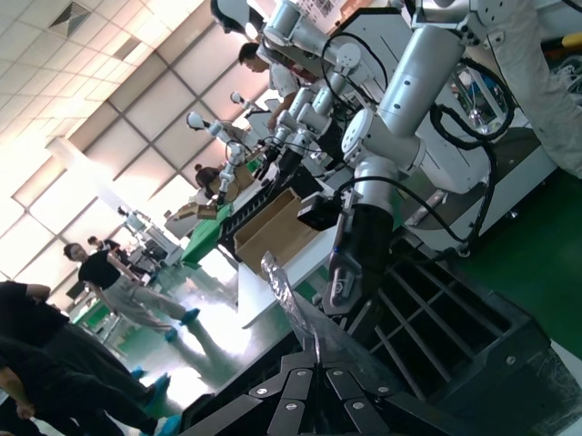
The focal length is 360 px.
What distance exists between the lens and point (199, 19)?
631.8 cm

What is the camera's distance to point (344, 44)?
124.7cm

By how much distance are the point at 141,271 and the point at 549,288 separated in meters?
6.17

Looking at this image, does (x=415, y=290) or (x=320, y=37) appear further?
(x=320, y=37)

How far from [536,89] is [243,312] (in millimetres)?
1377

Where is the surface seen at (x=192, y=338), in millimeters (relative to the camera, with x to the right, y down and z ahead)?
(-956, 1202, 3503)

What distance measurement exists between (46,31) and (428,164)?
4604 millimetres

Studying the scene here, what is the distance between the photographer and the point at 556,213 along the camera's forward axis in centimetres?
149.6

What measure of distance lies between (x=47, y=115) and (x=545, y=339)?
6841 millimetres

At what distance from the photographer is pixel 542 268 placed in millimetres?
1340

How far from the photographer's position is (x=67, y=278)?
6464 millimetres

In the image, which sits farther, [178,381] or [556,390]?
[178,381]

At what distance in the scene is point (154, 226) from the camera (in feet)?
20.17

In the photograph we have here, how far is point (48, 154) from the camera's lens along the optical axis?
6.26 m

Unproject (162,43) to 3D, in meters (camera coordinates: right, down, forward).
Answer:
(-2.280, -3.114, 6.349)

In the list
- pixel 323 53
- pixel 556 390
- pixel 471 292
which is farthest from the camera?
pixel 323 53

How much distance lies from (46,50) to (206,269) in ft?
11.31

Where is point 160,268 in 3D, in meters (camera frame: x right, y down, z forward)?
(-2.325, 0.938, 6.424)

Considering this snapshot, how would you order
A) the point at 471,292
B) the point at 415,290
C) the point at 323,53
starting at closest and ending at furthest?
the point at 471,292 < the point at 415,290 < the point at 323,53

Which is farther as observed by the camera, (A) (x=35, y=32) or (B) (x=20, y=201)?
(B) (x=20, y=201)

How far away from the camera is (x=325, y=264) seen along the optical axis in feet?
3.77

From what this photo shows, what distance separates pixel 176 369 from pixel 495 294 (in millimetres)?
3283

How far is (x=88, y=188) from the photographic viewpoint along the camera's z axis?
20.984 ft
